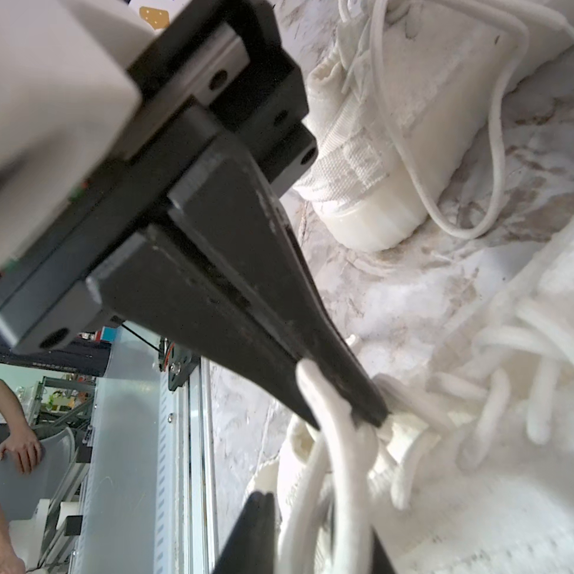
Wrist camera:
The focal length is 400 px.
**To aim at the shoe near <438, 67>, where should the TCP go, across and up or down?**
right by 5.5 cm and up by 8.9 cm

**Can you tell how far the shoe near <438, 67> is from the camera?**
about 16.5 cm

